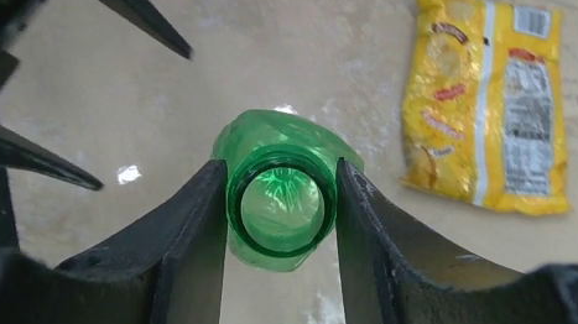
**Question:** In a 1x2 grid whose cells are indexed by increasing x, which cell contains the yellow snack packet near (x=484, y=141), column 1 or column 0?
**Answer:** Column 1

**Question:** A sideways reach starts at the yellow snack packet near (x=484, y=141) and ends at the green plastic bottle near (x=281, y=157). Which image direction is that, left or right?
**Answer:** Left

